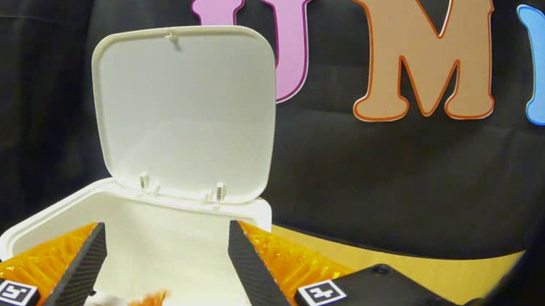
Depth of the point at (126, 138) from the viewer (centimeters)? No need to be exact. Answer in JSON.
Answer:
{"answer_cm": 33}
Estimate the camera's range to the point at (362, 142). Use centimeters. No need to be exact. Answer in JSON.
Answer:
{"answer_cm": 60}
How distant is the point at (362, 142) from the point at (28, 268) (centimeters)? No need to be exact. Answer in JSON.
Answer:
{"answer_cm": 61}
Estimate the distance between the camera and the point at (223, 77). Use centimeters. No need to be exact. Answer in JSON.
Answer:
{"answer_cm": 28}
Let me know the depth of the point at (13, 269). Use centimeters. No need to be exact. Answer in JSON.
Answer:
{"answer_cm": 6}
